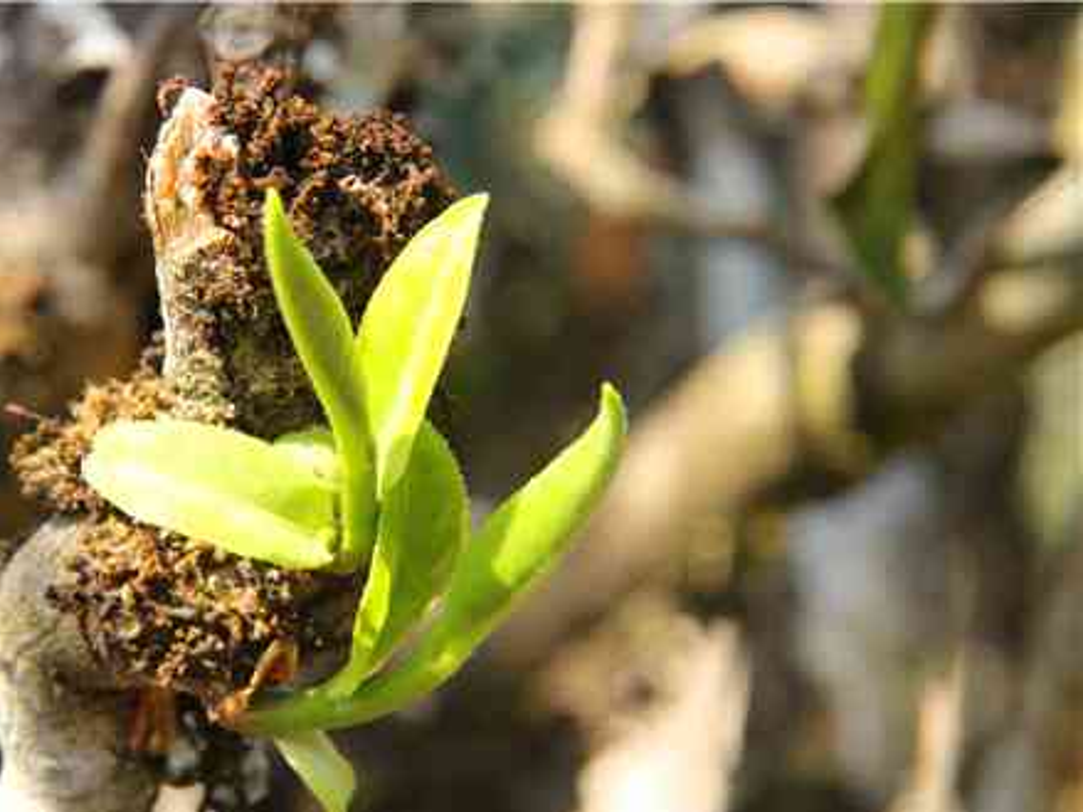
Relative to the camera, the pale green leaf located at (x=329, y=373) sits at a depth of 195 mm.
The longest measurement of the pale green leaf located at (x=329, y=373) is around 25 mm.
